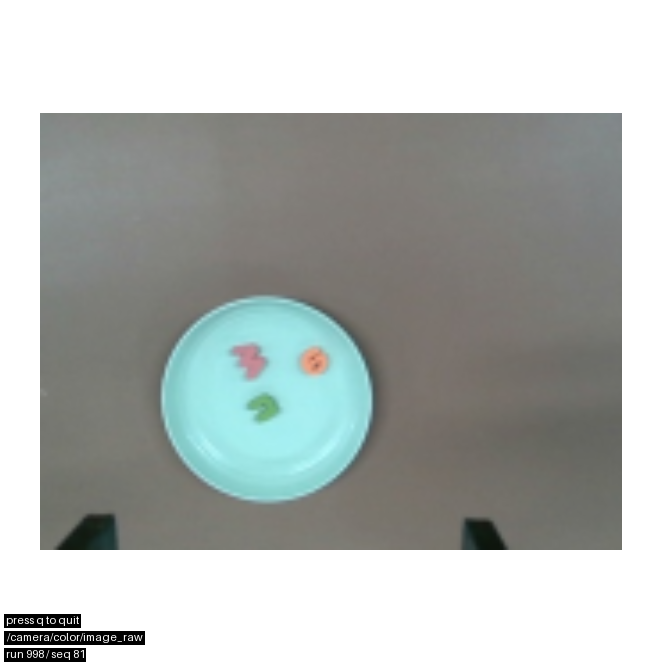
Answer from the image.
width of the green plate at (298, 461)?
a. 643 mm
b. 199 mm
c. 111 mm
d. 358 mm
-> b. 199 mm
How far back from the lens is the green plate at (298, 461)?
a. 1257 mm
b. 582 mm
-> b. 582 mm
